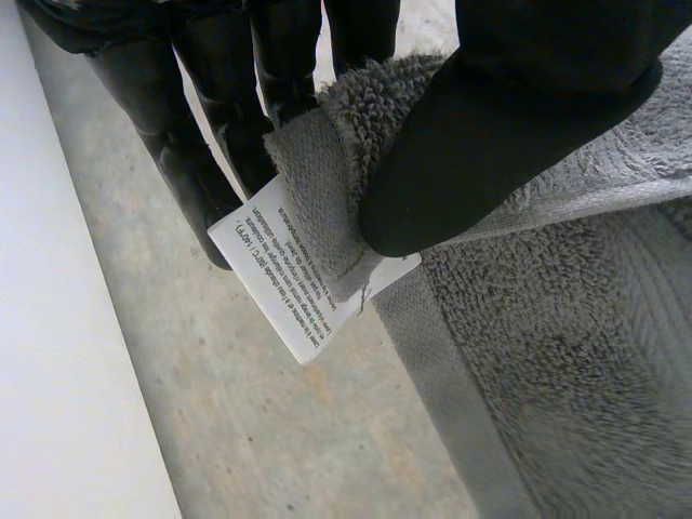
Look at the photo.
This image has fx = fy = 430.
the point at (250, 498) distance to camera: 51.7 cm
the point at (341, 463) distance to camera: 50.5 cm
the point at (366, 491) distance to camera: 49.0 cm
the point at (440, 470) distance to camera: 48.2 cm
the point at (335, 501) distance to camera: 49.4 cm
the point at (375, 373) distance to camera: 52.0 cm
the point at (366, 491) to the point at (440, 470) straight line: 9.0 cm
